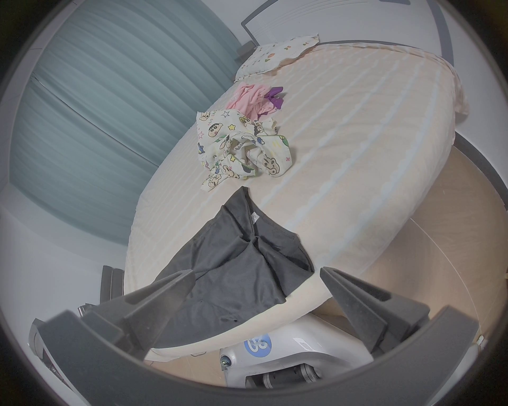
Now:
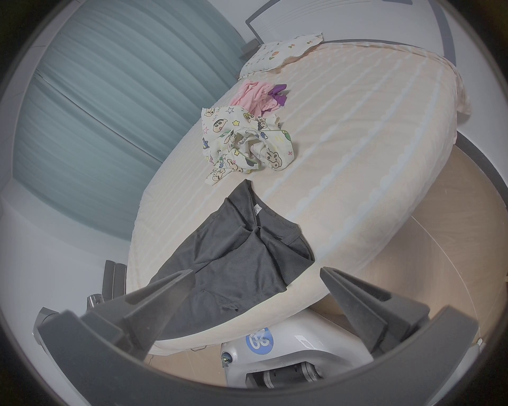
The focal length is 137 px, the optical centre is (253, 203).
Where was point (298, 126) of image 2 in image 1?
[295, 130]
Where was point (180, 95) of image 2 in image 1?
[175, 98]
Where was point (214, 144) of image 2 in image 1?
[210, 150]
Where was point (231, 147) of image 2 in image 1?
[227, 153]
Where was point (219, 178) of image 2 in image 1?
[215, 184]
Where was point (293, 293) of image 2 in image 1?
[292, 303]
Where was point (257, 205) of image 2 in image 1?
[254, 213]
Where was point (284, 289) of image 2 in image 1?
[283, 301]
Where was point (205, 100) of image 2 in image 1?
[201, 103]
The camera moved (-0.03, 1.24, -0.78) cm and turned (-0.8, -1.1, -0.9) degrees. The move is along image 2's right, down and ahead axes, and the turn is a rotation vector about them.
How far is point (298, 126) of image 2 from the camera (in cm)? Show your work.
In image 1: (295, 130)
Lens distortion: too large to triangulate
Depth by eye ≈ 31.5 cm
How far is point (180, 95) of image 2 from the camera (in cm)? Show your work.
In image 1: (175, 98)
Lens distortion: too large to triangulate
Depth by eye ≈ 109.8 cm
